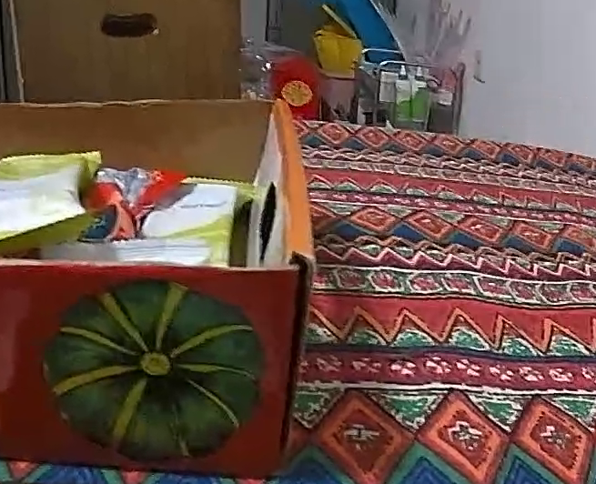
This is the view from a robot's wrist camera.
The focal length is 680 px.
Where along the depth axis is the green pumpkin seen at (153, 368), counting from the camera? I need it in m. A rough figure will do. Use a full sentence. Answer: The depth of the green pumpkin seen at (153, 368) is 0.17 meters.
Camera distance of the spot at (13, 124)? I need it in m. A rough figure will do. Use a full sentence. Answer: The spot at (13, 124) lies at roughly 0.37 meters from the camera.
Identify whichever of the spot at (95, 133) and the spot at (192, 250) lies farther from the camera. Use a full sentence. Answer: Between the spot at (192, 250) and the spot at (95, 133), the one that lies farther from the camera is the spot at (95, 133).
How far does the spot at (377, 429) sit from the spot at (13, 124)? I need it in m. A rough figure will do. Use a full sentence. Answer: Going straight from the spot at (13, 124) to the spot at (377, 429) covers 0.28 meters.
